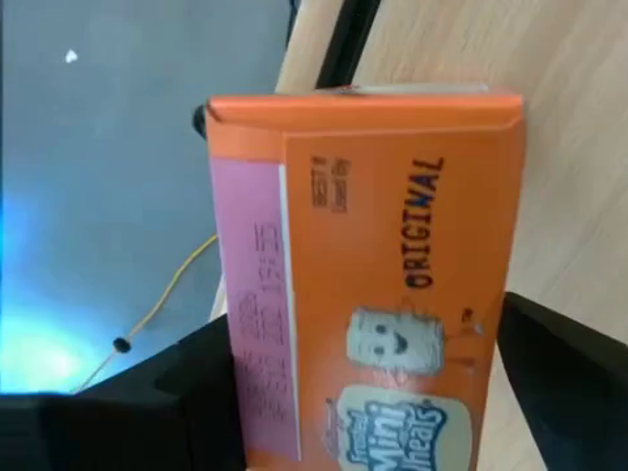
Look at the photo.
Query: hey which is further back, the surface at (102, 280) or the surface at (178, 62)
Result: The surface at (102, 280)
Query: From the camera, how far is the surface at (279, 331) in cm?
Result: 7 cm
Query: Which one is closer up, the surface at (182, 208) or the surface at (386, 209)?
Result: The surface at (386, 209)
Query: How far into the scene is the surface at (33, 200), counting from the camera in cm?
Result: 157 cm
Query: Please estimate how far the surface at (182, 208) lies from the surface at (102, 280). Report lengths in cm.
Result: 49 cm
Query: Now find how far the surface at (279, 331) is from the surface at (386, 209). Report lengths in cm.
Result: 3 cm
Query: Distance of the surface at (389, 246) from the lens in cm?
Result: 6 cm
